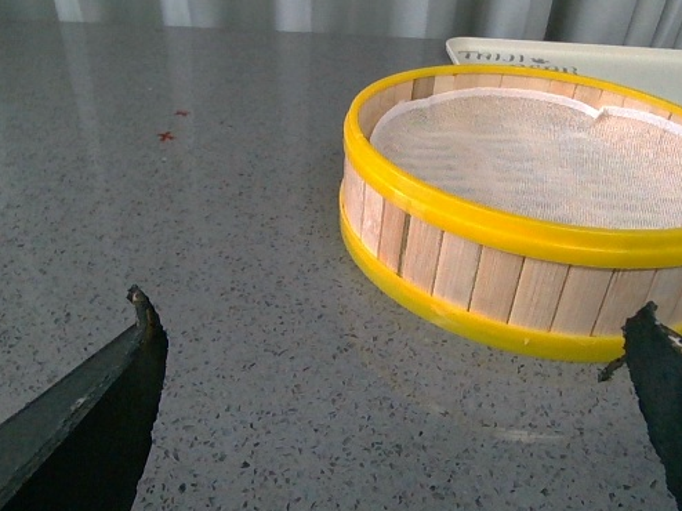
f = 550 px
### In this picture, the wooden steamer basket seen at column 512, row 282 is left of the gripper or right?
right

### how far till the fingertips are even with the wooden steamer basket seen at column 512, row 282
0.103 metres

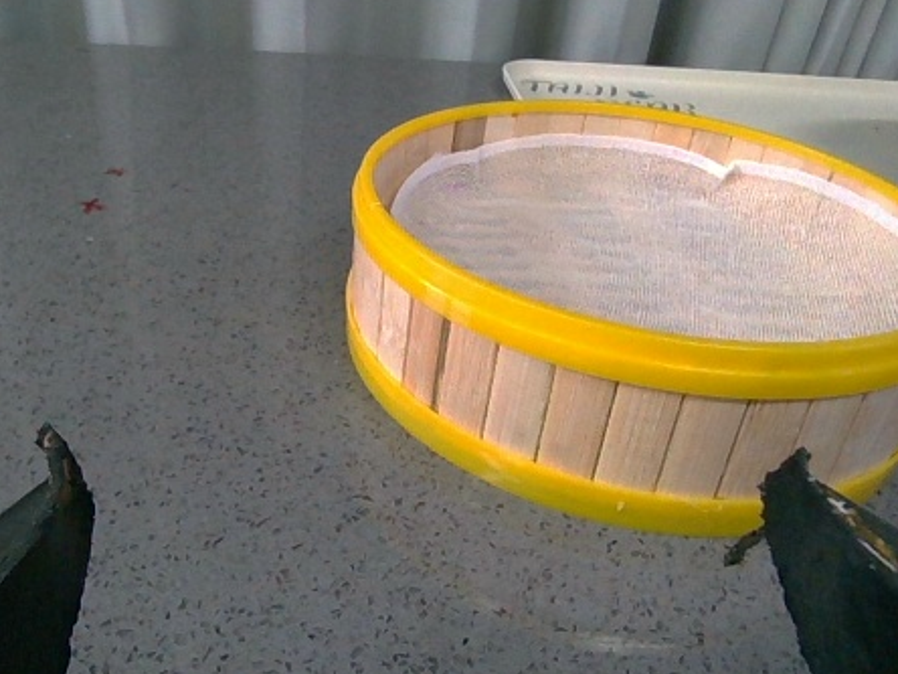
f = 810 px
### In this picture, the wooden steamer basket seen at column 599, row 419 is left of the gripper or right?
right

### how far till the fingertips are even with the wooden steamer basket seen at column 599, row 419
0.102 metres

